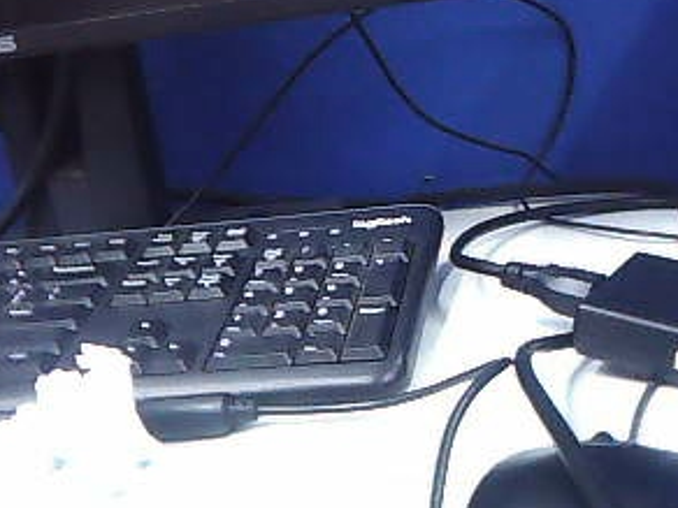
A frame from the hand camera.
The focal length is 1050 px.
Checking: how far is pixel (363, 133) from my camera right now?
25.1 inches
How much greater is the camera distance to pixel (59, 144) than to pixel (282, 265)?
3.5 inches
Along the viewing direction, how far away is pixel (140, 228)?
22.1 inches
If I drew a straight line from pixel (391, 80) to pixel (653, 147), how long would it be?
6.2 inches
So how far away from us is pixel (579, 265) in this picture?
20.0 inches
